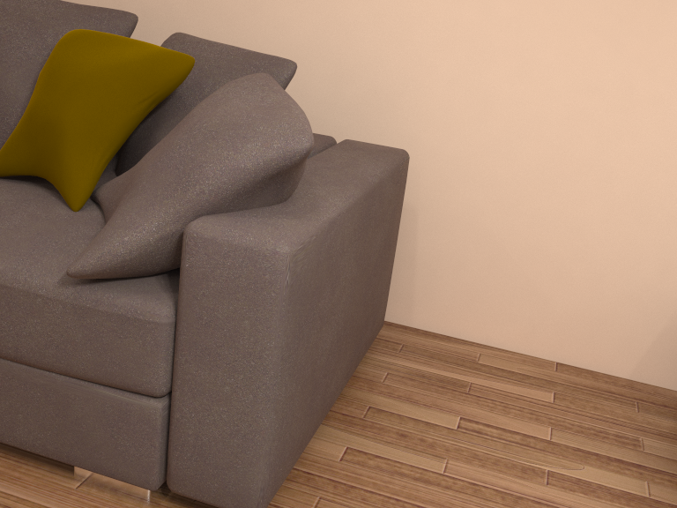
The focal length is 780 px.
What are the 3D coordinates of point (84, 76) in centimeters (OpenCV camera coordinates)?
(-74, -52, 225)

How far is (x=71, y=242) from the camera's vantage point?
202 centimetres

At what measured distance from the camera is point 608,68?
269 centimetres

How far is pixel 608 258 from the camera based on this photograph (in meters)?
2.88

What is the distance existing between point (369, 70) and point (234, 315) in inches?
59.6

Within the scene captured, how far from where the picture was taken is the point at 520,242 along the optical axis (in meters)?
2.95

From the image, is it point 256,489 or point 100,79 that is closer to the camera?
point 256,489

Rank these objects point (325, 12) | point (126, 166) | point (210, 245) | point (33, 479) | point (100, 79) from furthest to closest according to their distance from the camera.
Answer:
point (325, 12)
point (126, 166)
point (100, 79)
point (33, 479)
point (210, 245)

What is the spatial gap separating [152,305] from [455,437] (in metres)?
1.12

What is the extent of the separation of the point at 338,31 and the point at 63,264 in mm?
1495

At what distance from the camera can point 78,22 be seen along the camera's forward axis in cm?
267

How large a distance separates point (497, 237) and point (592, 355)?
0.58m

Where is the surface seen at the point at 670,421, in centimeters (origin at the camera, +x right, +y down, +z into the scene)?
(114, 57, 272)

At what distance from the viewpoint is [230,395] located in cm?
178

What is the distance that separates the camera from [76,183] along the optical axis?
2.21 metres

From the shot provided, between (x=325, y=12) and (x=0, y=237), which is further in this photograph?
(x=325, y=12)

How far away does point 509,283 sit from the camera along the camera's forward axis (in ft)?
9.89

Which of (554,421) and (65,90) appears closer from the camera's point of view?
(65,90)

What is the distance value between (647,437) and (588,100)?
1154 mm

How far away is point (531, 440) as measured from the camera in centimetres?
248

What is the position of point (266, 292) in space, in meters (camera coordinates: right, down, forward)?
(-0.15, 0.08, 1.68)

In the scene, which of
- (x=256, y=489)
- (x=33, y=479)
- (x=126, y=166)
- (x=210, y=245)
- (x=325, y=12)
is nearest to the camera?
(x=210, y=245)

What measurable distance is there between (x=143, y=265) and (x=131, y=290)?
0.24ft
